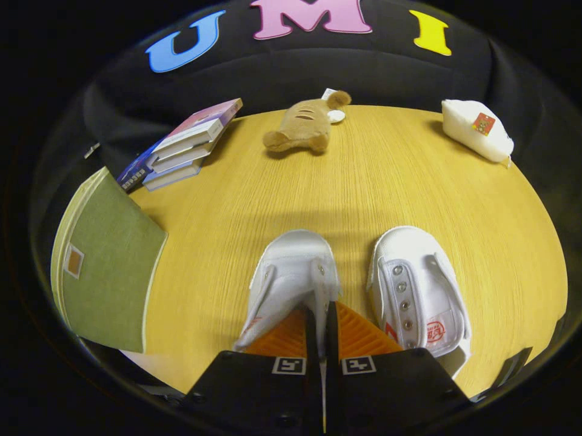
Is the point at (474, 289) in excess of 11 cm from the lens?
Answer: yep
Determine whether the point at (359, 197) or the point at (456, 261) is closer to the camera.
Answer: point at (456, 261)
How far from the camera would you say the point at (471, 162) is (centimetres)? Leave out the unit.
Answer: 25.3
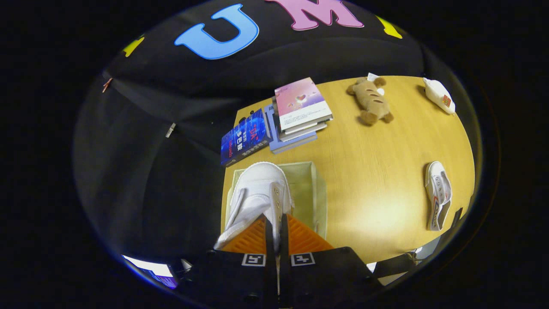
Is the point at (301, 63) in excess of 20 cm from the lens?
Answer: yep
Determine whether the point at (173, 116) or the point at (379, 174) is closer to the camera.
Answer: point at (379, 174)
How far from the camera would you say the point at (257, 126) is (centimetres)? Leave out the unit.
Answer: 49.5
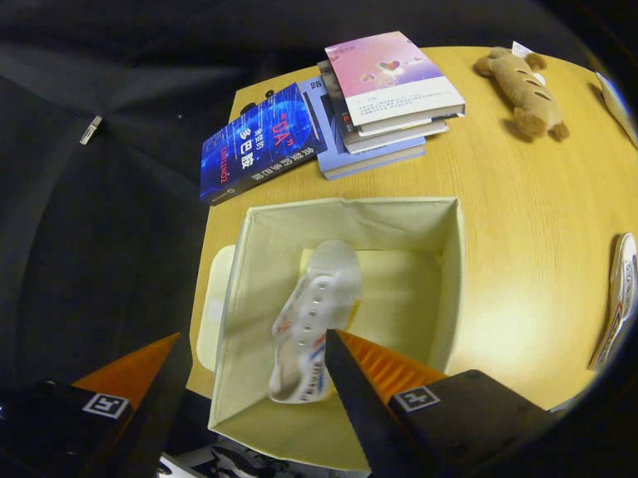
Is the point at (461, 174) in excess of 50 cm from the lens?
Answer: nope
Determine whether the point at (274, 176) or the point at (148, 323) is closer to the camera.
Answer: point at (274, 176)
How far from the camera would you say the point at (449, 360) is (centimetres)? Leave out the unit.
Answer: 16.2
